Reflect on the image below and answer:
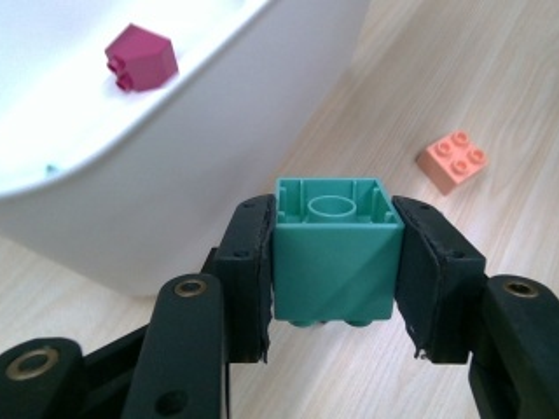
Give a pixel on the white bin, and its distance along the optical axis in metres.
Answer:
(193,201), 0.158 metres

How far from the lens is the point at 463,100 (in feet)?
0.95

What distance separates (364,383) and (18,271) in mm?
206

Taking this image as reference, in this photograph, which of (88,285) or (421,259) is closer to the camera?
(421,259)

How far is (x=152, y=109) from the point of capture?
0.323 feet

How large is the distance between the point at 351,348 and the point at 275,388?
1.88 inches

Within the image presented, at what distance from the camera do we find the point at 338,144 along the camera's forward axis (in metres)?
0.27

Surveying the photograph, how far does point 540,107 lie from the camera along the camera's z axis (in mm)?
291

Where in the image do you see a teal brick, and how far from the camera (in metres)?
(332,252), 0.086 metres

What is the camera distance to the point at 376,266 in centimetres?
8.7

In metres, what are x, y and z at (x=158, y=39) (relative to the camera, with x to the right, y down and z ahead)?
(-0.080, -0.113, 0.256)

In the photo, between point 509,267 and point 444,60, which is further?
point 444,60

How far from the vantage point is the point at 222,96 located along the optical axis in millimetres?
128

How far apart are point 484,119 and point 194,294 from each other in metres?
0.29

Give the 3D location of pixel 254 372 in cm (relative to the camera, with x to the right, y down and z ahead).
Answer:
(-1.3, 8.9, 20.7)

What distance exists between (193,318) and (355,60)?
0.29 m

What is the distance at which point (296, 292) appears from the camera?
91mm

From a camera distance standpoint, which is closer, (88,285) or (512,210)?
(88,285)

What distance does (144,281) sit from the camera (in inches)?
7.08
